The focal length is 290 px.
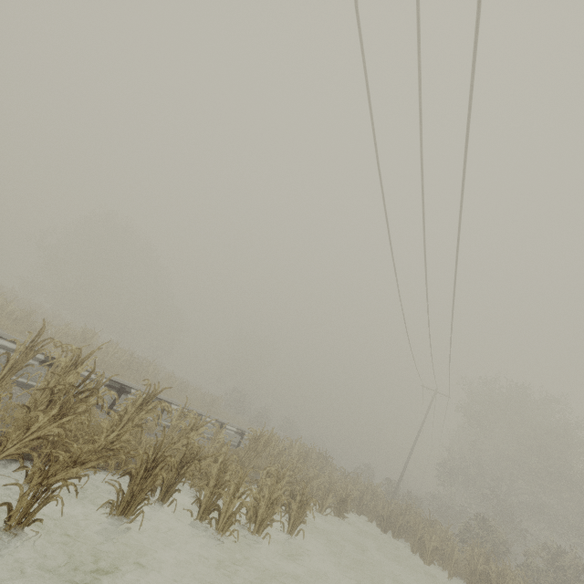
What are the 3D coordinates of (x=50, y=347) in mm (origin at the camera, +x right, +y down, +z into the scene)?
(-13535, 3096, 16375)

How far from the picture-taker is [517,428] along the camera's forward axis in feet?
97.3

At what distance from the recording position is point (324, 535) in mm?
11961

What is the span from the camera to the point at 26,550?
13.3 feet

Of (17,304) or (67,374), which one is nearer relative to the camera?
(67,374)

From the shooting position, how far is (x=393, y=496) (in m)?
27.0

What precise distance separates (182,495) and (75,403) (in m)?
4.34

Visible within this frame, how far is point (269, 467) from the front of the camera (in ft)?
27.4

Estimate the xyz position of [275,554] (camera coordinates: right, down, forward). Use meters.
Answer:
(-0.46, 7.12, 7.93)

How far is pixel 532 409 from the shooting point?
1226 inches

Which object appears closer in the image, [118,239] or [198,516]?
[198,516]

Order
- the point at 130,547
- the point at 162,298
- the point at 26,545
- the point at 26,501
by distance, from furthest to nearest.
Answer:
the point at 162,298 > the point at 130,547 > the point at 26,545 > the point at 26,501

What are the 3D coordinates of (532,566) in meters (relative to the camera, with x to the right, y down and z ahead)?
(13.64, 15.55, 16.56)

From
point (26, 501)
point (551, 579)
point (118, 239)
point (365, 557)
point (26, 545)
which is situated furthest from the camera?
point (118, 239)

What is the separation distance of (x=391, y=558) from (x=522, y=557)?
34.7 m

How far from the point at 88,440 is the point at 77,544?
5.90ft

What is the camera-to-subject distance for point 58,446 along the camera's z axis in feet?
17.3

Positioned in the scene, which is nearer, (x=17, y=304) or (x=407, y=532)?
(x=407, y=532)

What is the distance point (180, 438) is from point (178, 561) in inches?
95.7
